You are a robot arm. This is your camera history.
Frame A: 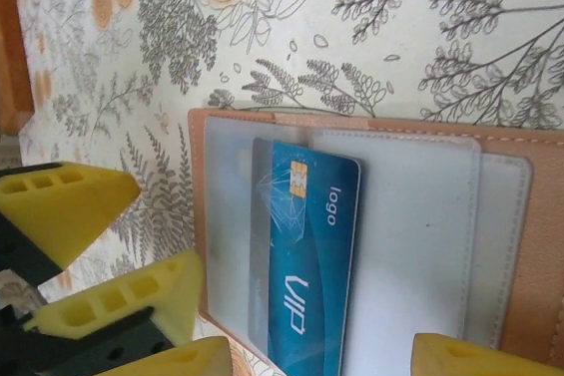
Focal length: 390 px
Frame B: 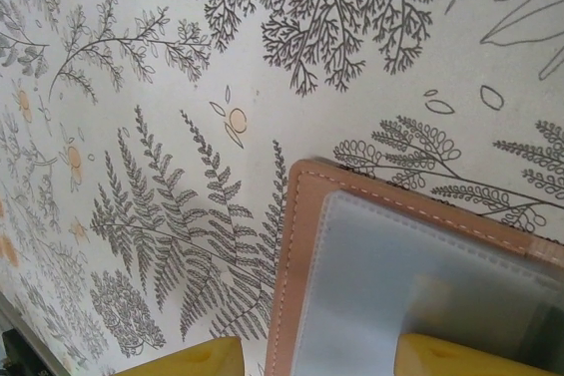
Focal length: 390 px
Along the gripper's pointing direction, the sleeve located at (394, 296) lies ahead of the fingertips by 0.6 centimetres.
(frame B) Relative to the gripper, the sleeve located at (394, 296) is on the right.
